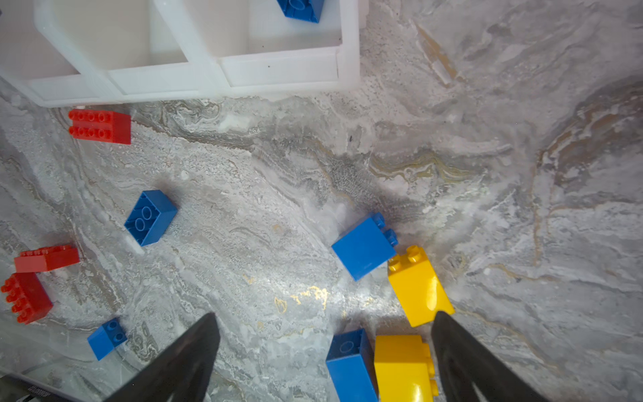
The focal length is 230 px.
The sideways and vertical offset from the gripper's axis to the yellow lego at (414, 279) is 66 millimetres to the right and 36 millimetres down.
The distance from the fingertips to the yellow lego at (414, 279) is 95 millimetres.
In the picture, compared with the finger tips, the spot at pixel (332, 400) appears lower.
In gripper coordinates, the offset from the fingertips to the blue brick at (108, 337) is 265 millimetres to the left, 184 millimetres down and 117 millimetres forward.
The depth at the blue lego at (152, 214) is 236 millimetres.
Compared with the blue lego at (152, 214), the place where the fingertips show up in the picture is lower.
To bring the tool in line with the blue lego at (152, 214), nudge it left.
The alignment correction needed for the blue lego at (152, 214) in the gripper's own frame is 176 millimetres to the left and 35 millimetres down.
